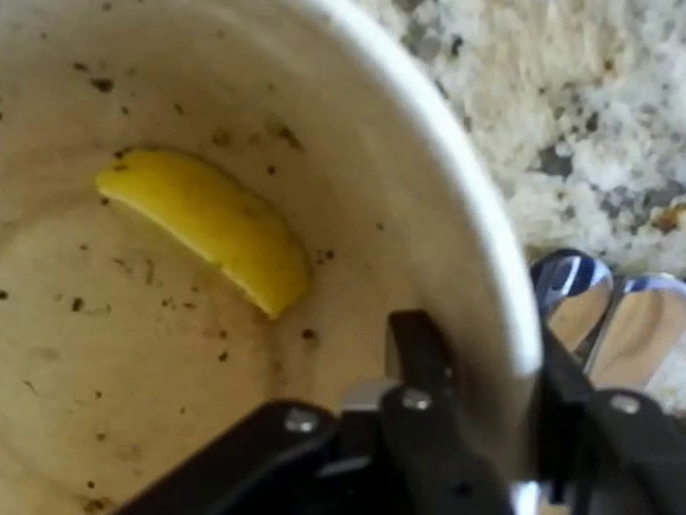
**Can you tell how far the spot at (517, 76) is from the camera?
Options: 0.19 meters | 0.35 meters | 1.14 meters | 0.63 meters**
0.19 meters

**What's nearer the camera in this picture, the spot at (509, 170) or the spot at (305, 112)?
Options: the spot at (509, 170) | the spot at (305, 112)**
the spot at (305, 112)

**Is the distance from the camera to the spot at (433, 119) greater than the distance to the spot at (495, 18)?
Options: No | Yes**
No

